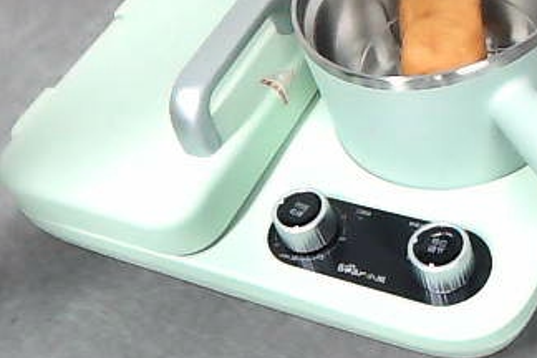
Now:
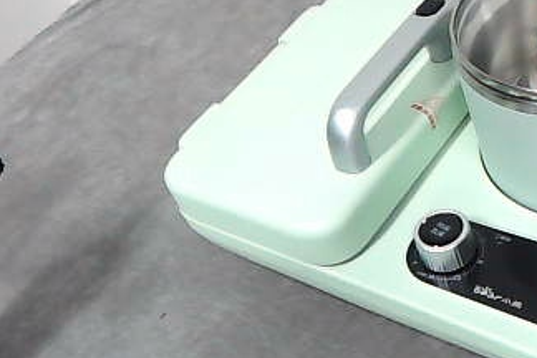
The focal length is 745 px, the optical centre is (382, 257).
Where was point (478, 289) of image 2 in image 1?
[341, 267]
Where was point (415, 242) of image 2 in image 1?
[274, 224]
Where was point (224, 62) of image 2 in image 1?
[61, 39]
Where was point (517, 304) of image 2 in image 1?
[381, 278]
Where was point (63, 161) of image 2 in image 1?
out of view
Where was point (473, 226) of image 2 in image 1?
[332, 202]
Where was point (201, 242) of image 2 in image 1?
[50, 238]
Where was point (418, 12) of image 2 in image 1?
out of view
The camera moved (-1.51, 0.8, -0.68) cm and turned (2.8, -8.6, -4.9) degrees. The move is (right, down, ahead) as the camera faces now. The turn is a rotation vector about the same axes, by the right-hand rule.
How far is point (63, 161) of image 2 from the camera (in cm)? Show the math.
In image 1: out of view, so can't triangulate
Depth ≈ 71.1 cm
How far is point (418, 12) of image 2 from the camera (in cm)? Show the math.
In image 1: out of view, so can't triangulate
Depth ≈ 48.1 cm
